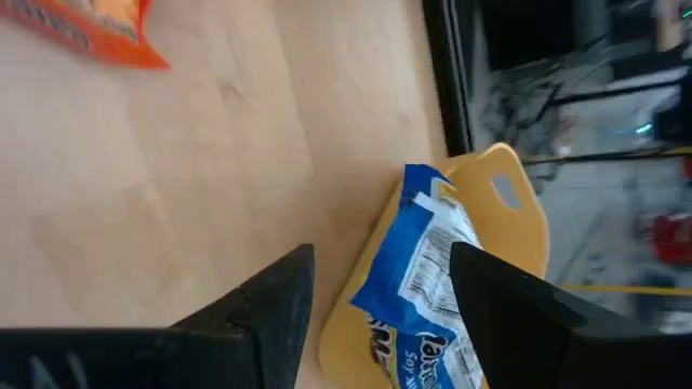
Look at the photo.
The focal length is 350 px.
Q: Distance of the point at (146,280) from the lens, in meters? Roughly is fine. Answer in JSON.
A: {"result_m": 0.16}
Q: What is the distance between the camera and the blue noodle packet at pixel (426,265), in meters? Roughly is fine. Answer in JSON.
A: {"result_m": 0.16}
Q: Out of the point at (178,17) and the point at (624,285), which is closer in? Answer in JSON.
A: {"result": "point at (178,17)"}
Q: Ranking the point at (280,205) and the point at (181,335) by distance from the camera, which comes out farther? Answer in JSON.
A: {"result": "point at (280,205)"}
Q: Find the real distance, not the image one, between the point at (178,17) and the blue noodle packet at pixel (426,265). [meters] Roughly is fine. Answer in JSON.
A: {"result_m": 0.17}
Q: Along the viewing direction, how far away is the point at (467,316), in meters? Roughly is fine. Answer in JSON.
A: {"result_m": 0.09}
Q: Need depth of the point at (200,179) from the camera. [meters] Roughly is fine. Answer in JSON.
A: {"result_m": 0.18}
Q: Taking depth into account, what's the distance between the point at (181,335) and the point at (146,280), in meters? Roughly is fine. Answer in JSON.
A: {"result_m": 0.15}
